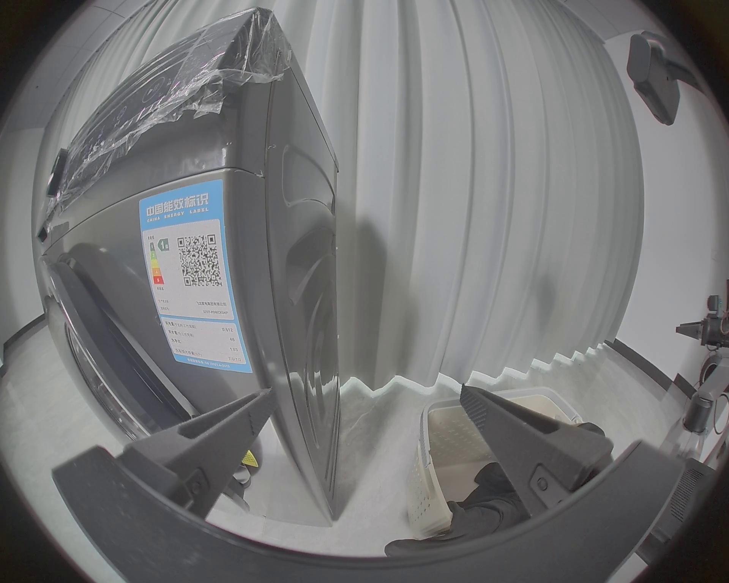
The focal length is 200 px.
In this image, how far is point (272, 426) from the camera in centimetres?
13.2

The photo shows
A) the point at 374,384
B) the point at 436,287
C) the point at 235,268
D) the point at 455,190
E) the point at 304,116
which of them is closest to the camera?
the point at 235,268

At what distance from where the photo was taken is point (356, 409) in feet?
2.39

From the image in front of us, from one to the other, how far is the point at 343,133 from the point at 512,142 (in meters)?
0.59

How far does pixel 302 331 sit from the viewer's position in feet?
0.63

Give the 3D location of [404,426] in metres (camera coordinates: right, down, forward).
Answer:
(0.152, 0.513, 0.648)

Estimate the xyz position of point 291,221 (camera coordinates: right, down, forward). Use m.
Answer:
(-0.058, -0.056, 0.148)

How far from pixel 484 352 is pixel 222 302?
103.7 centimetres

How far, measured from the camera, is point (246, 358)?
0.11 metres

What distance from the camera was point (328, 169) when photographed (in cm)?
29.6

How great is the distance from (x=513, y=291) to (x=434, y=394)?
568mm

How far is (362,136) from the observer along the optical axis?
55.1 cm

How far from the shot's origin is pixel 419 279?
2.364ft

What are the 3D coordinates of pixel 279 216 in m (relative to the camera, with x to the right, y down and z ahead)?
(-0.058, -0.052, 0.125)

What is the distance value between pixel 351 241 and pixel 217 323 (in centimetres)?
59.0

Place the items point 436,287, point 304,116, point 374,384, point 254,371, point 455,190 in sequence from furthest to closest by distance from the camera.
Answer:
point 374,384, point 436,287, point 455,190, point 304,116, point 254,371

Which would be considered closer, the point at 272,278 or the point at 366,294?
the point at 272,278

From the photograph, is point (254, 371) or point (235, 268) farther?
point (254, 371)

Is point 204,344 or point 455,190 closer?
point 204,344

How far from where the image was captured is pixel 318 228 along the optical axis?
0.25 m

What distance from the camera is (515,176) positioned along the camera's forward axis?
0.60 metres

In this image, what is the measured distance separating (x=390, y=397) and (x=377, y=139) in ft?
3.21

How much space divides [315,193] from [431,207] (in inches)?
20.61
